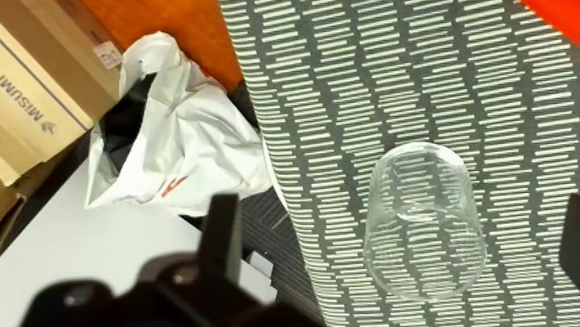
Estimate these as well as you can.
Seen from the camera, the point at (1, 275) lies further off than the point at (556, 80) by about 46.2 centimetres.
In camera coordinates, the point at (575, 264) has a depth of 15.4 centimetres.
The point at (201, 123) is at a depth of 97.4 centimetres.
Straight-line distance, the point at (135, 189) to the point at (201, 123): 14.9 centimetres.
